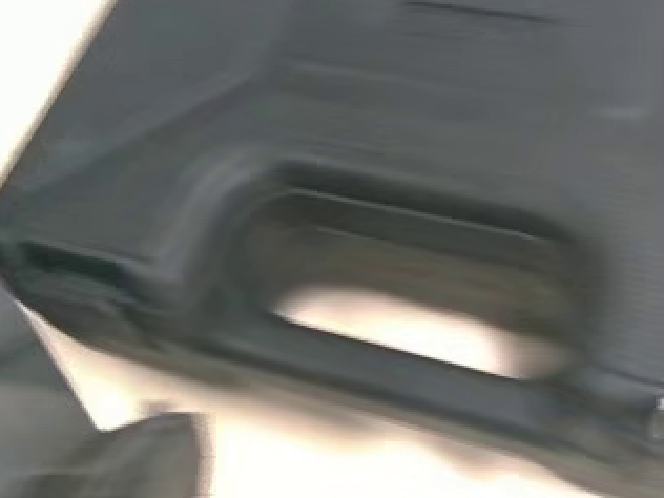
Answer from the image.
For this image, determine the depth of the point at column 526, row 337. Measure in centimeters. Answer in JSON.
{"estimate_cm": 22.5}
In this picture, how far from the camera is the case handle seen at column 404, row 255, in centimeters? Answer in JSON.
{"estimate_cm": 22.0}
Find the depth of the point at column 213, row 125. Measure in centimeters. Answer in JSON.
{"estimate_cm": 22.8}
How far from the camera would you say the point at column 129, row 480 is, in centimeters? Answer in JSON.
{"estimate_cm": 7.5}
how far is the point at column 524, row 259 from the case handle seen at column 404, row 255 in real life
Measure in centimeters. Answer in JSON.
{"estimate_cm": 3.4}
Please tell me the depth of the point at column 662, row 53 as seen from the camera. Measure in centimeters. Answer in JSON.
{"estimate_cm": 20.4}
Need depth of the point at column 57, row 185 from the camera. Measure in centimeters. Answer in JSON.
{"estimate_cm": 23.1}
How far is the point at column 383, row 379 from me, looking through this camera, in centimeters? Answer in JSON.
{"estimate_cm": 19.3}
